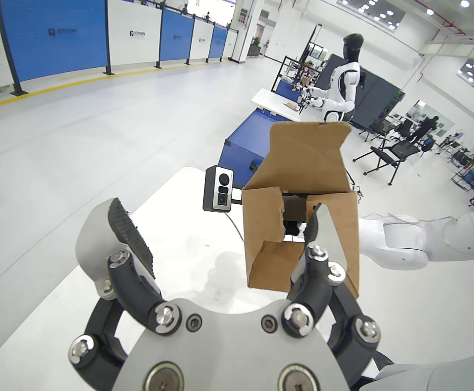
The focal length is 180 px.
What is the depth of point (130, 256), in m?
0.079
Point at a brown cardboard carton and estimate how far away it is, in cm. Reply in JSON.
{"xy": [303, 160], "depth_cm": 10.1}
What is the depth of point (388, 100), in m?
4.148
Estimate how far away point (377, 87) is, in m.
4.098
